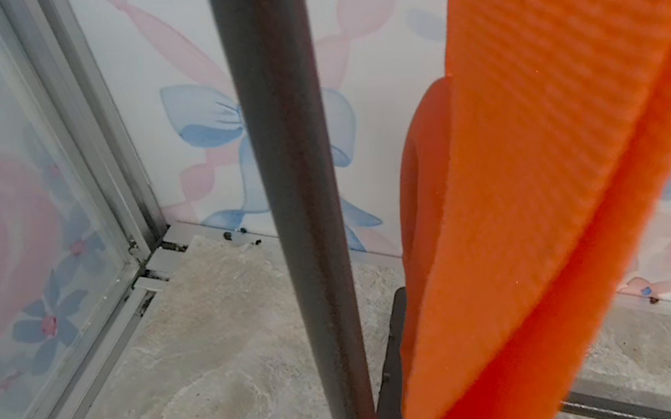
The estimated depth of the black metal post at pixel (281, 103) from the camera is 4.0 in.
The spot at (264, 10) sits 3.6 in from the camera.
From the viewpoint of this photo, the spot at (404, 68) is 13.9 in away.
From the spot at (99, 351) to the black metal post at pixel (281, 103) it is 14.6 in.
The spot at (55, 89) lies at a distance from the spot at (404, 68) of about 8.9 in.
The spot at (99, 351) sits 16.6 in from the camera.
